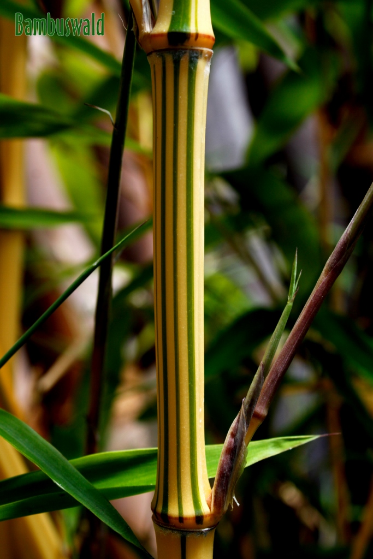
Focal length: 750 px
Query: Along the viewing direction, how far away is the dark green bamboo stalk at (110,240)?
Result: 0.343 m
